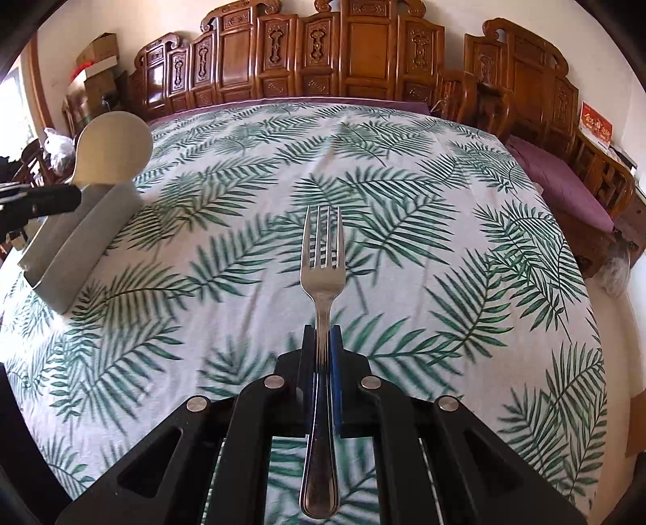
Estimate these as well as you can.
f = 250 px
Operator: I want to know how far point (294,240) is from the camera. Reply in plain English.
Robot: The distance between the lens and point (294,240) is 21.5 cm.
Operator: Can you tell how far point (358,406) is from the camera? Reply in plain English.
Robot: Looking through the camera, point (358,406) is about 7.1 cm away.
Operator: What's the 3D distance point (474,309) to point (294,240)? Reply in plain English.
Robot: From point (474,309) to point (294,240) it is 16.1 cm.
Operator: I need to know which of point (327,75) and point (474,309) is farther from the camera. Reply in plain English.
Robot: Of point (327,75) and point (474,309), the camera is farther from point (327,75).
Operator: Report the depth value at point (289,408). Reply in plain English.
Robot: In camera coordinates, point (289,408) has a depth of 7.1 cm.
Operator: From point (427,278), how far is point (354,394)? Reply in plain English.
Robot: distance from point (427,278) to point (354,394) is roughly 13.7 cm
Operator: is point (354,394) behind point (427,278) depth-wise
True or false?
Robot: false
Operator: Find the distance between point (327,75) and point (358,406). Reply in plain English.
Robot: The estimated distance from point (358,406) to point (327,75) is 129.2 cm.
